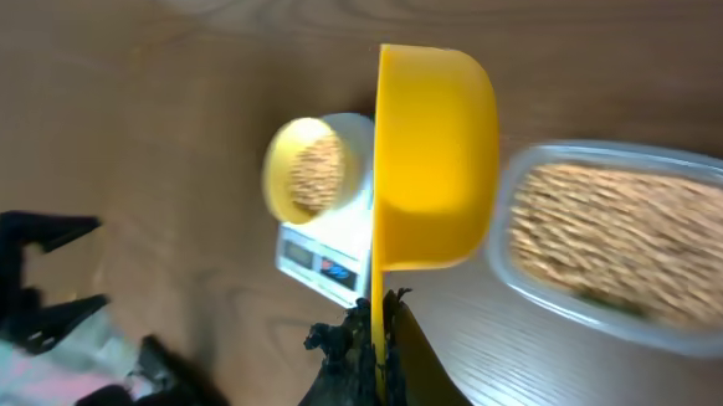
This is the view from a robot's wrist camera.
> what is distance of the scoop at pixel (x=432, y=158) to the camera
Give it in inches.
3.8 inches or so.
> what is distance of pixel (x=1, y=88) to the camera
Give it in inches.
33.3 inches or so.
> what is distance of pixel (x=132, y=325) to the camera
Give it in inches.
34.7 inches or so.
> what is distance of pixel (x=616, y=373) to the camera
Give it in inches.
12.3 inches or so.
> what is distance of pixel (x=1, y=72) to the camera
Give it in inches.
33.0 inches or so.
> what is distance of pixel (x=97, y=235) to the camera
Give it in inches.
41.2 inches or so.
